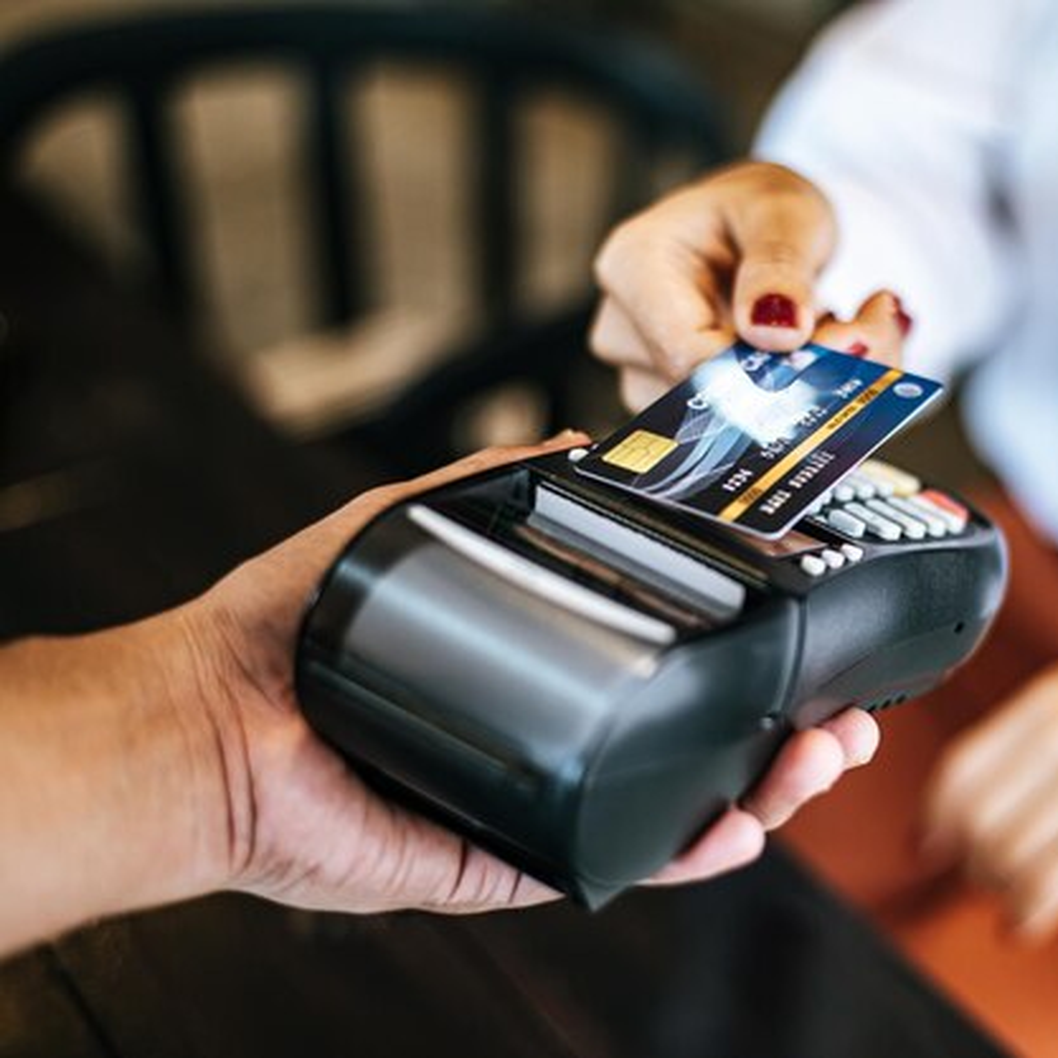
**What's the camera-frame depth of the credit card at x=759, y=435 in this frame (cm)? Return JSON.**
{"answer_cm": 59.7}

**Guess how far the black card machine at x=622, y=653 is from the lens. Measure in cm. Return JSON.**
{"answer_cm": 52.7}

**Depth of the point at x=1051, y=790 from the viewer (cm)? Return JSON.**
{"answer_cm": 84.0}

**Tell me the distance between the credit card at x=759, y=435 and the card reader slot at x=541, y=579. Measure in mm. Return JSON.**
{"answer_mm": 83}

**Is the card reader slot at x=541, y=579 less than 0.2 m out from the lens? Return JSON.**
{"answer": false}

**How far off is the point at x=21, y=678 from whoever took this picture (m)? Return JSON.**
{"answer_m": 0.587}

